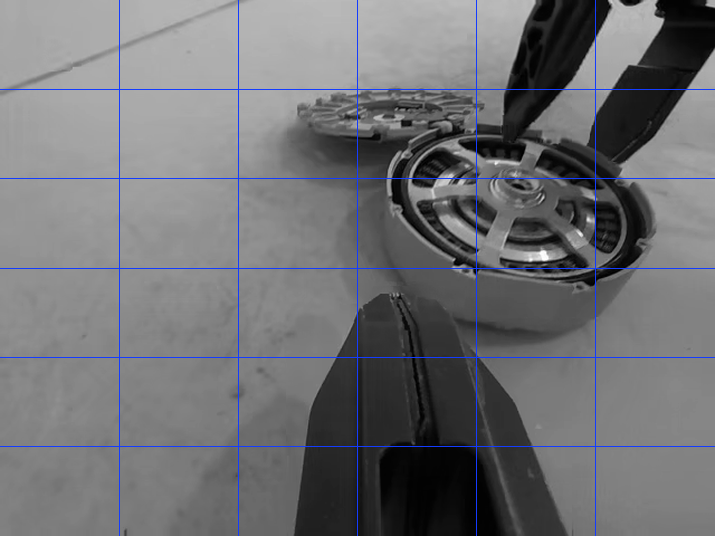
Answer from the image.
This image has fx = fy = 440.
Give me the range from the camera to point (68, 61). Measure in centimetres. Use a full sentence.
The estimated depth of point (68, 61) from the camera is 27.2 cm.
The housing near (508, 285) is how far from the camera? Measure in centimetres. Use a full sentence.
From the viewpoint of this photo, the housing near (508, 285) is 13.4 cm away.
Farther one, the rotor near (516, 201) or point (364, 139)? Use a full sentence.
Of the rotor near (516, 201) and point (364, 139), the camera is farther from point (364, 139).
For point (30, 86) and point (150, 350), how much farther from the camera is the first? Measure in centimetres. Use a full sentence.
The range offset of point (30, 86) beyond point (150, 350) is 11.0 cm.
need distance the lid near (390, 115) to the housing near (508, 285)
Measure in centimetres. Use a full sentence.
Taking depth into account, the lid near (390, 115) and the housing near (508, 285) are 11.7 cm apart.
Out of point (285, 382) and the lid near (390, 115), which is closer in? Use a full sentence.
Depth-wise, of point (285, 382) and the lid near (390, 115), the nearer is point (285, 382).
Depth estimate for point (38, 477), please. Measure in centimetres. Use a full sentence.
The estimated depth of point (38, 477) from the camera is 11.4 cm.
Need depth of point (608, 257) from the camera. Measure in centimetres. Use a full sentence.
Point (608, 257) sits 14.2 cm from the camera.
